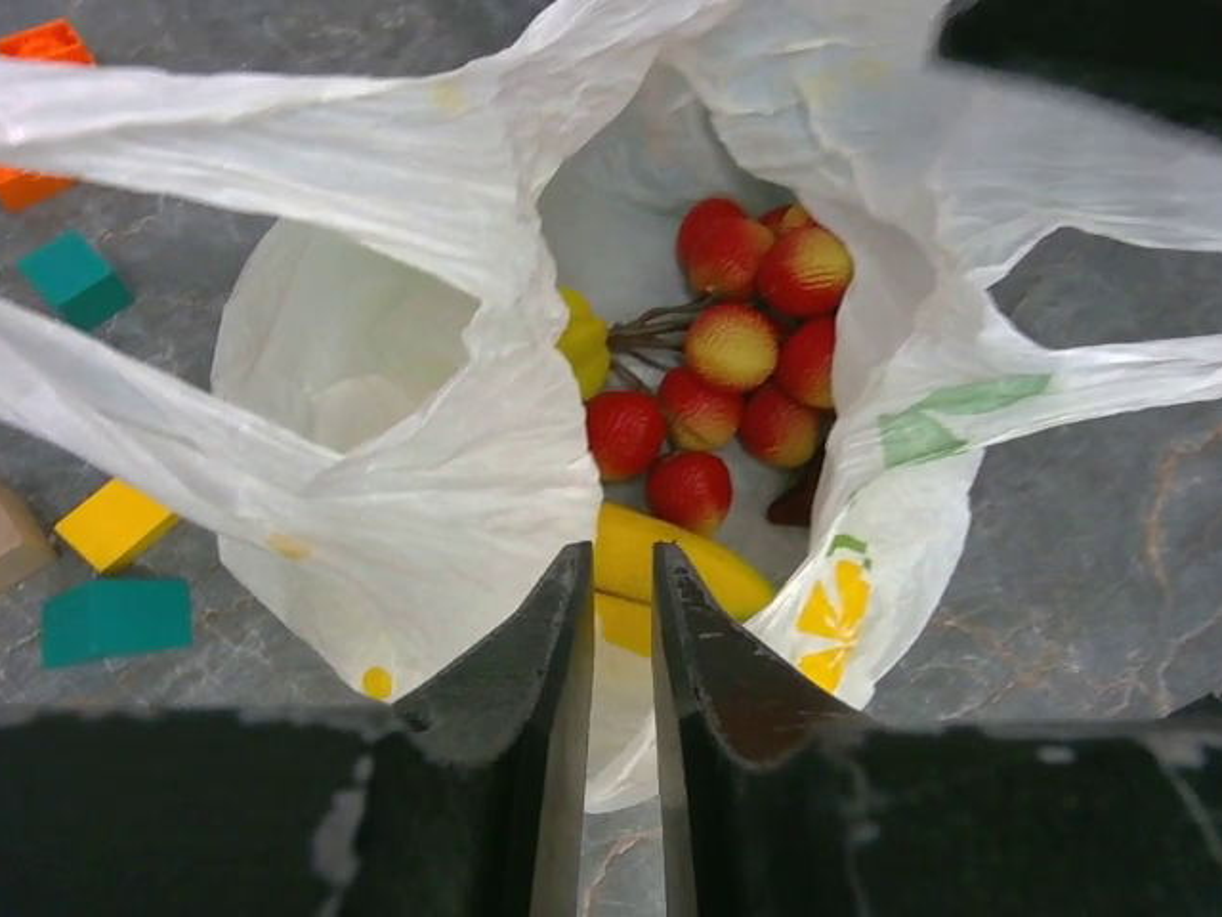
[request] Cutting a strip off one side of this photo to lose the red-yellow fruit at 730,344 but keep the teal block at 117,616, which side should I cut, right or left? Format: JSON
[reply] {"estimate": "right"}
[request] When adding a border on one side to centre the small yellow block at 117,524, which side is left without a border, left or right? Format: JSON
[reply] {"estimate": "right"}
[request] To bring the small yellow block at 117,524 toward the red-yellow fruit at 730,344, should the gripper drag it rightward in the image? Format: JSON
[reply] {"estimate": "yes"}
